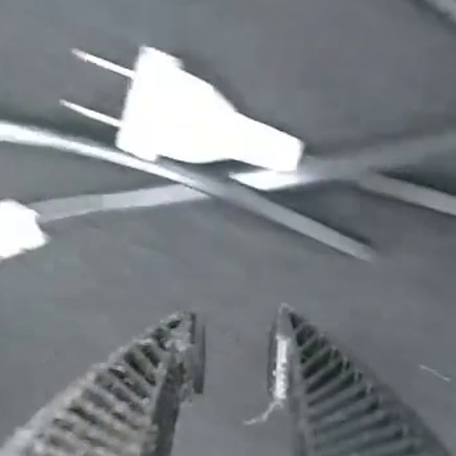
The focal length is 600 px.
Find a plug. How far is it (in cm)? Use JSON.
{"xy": [178, 118], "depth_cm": 15.0}
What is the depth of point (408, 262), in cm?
16.8
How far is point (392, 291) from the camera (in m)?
0.17
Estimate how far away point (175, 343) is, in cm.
11.5
